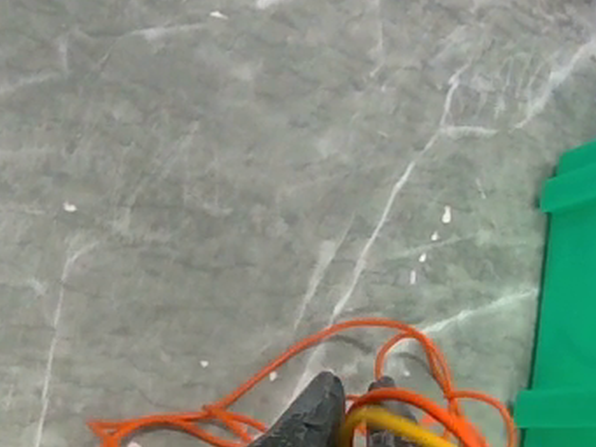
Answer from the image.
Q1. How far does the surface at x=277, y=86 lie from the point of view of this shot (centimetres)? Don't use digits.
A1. Twenty-seven centimetres

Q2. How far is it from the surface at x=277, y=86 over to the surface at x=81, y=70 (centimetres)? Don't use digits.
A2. Six centimetres

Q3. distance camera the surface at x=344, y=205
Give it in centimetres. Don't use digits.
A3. Twenty-seven centimetres

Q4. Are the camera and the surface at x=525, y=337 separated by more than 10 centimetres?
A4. Yes

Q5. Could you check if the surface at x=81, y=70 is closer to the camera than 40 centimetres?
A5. Yes

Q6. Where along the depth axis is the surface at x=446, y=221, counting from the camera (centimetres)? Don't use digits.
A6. Twenty-nine centimetres

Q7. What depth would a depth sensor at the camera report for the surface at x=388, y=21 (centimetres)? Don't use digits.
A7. Thirty centimetres

